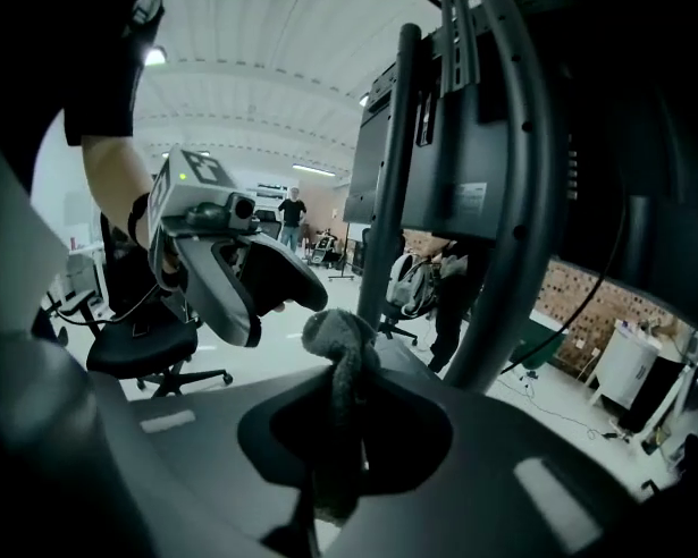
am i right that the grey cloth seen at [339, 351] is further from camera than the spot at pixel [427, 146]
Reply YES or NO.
NO

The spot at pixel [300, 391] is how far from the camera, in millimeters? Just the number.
69

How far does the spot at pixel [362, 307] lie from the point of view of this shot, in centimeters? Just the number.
31.9

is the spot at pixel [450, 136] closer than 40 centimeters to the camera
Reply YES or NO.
YES

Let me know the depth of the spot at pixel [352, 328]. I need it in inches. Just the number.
4.2

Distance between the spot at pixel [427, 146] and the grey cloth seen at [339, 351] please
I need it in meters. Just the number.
0.404

